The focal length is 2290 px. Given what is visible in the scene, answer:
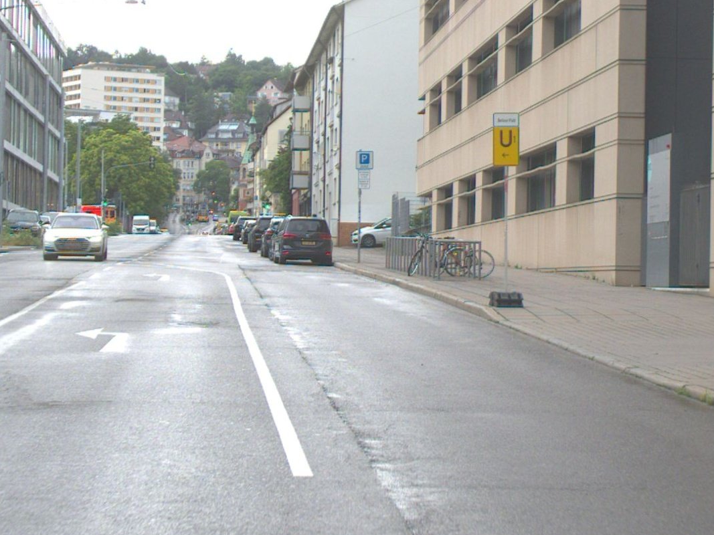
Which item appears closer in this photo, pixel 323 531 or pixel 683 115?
pixel 323 531

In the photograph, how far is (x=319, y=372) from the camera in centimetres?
2142

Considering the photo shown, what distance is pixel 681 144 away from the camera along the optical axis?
48316mm

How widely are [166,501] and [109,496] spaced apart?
43 centimetres

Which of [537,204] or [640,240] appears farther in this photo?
[537,204]

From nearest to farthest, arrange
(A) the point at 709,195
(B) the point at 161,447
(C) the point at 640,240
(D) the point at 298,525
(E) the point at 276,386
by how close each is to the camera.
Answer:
(D) the point at 298,525
(B) the point at 161,447
(E) the point at 276,386
(A) the point at 709,195
(C) the point at 640,240

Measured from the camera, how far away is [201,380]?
2017 centimetres

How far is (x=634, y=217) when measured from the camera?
169ft

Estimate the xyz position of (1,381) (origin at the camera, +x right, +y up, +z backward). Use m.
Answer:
(-3.10, -0.99, -19.92)

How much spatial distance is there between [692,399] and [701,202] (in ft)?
90.8

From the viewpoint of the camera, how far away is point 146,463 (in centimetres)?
1383

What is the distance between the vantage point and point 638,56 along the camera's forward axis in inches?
2031

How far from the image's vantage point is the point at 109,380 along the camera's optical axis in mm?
19931

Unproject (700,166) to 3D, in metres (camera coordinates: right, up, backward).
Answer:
(7.05, 2.07, -47.36)

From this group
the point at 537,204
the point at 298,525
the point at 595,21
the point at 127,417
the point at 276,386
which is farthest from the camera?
the point at 537,204

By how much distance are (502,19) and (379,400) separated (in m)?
60.1

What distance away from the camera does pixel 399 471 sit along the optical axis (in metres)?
13.6

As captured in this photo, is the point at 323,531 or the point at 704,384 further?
the point at 704,384

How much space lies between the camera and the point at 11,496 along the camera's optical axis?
1202 centimetres

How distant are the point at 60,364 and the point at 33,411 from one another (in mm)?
4799

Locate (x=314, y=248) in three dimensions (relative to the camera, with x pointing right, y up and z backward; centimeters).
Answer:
(-142, 62, -7627)

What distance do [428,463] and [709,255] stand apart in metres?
32.9

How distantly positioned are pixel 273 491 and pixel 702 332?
741 inches
